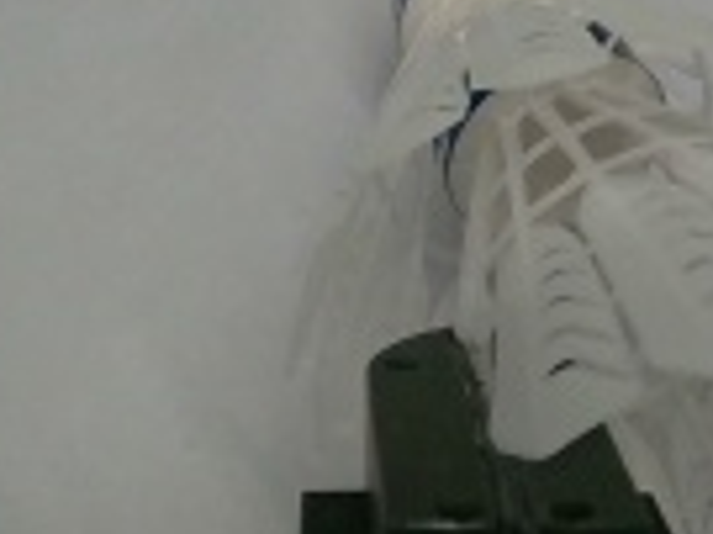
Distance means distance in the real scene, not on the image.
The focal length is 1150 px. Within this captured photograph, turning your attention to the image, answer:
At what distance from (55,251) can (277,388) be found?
0.112ft

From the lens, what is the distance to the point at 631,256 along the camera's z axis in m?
0.085

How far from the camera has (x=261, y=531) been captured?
128mm

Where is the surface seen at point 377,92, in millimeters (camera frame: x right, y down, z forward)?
(3, -24, 163)

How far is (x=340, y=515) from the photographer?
8.8 centimetres

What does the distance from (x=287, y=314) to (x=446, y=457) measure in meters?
0.059

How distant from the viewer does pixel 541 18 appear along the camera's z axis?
10.4 cm

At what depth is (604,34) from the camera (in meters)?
0.108

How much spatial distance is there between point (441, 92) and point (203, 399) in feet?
0.170

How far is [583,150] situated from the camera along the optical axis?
0.302 feet

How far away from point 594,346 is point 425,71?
0.040 m

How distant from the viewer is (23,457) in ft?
0.432

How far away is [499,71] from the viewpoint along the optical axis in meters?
0.098

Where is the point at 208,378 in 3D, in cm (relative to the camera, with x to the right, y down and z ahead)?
(-1.8, 1.4, 13.8)

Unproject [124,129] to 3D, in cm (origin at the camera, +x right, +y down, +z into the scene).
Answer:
(-3.1, -1.8, 15.7)

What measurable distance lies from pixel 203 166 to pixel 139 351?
2.9cm

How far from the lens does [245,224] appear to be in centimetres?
15.0

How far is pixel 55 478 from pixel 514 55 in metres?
0.071
